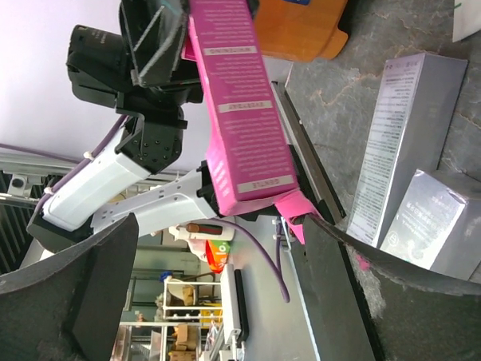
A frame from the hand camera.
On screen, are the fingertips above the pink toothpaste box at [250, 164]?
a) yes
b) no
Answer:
b)
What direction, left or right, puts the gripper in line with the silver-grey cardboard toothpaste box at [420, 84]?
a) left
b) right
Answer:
b)
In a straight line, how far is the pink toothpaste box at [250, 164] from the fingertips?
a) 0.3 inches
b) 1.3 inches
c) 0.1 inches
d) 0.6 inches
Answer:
b)
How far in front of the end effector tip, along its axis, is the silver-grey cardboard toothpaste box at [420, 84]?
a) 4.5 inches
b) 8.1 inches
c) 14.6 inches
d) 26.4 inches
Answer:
a)
